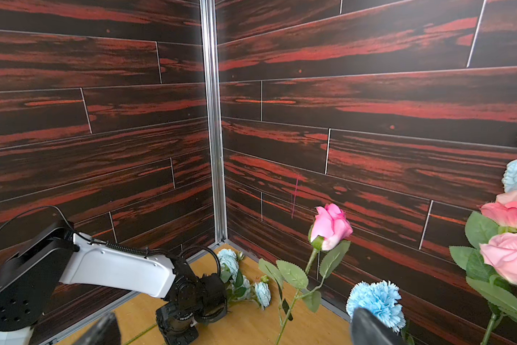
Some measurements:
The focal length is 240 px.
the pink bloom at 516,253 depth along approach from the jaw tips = 15.1 cm
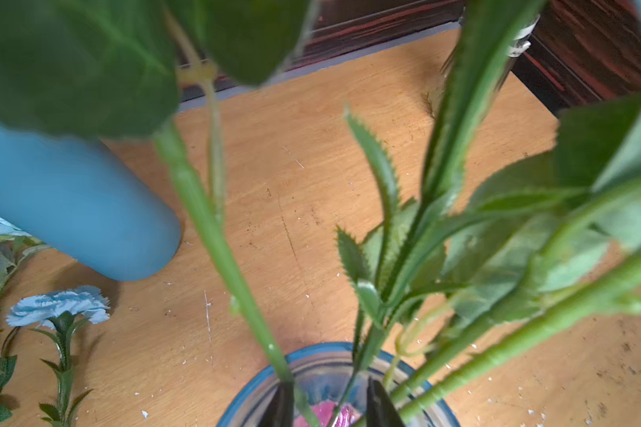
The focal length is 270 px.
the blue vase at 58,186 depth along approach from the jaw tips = 12.0 cm
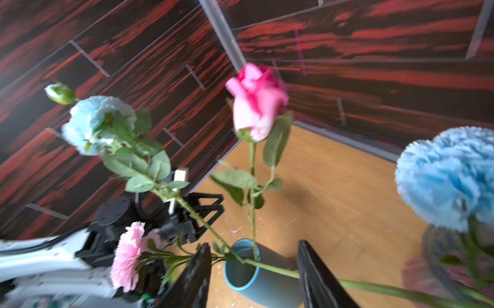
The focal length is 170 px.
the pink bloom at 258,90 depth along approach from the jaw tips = 7.7 cm
